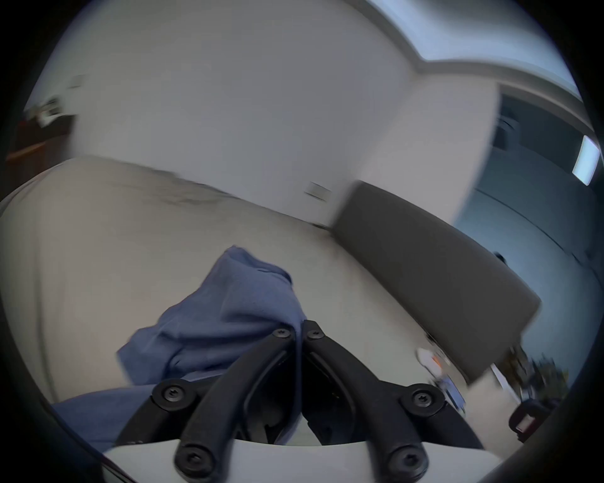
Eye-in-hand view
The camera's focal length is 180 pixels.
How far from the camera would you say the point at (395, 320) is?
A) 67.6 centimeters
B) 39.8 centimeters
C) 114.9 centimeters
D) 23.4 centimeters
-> A
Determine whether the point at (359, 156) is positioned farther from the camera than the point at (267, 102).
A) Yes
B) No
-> A
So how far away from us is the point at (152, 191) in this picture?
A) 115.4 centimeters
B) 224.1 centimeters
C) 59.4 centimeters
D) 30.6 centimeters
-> C
